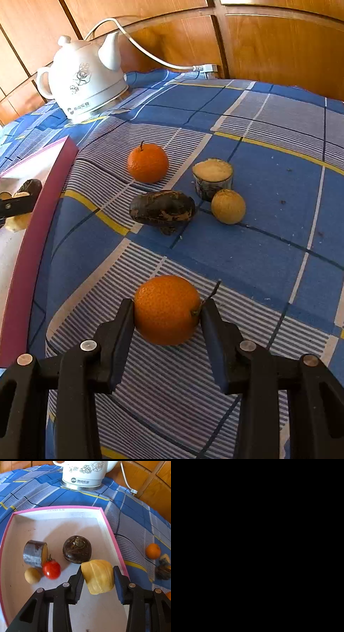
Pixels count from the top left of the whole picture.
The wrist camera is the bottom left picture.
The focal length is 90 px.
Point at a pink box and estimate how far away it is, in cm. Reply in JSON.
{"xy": [111, 532], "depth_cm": 14.9}
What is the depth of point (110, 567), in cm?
11.0
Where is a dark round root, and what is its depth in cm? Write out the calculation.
Position in the image: (77, 549)
Edge pixels: (62, 547), (91, 551)
Span in pixels = √((91 − 62)² + (551 − 547)²) = 29 px
Real span ≈ 4.2 cm
Depth = focal length × real span ÷ span in pixels = 90 × 4.2 ÷ 29 = 13.0 cm
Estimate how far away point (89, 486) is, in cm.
24.1
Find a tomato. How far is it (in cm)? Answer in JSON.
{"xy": [51, 569], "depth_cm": 9.7}
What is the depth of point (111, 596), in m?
0.123
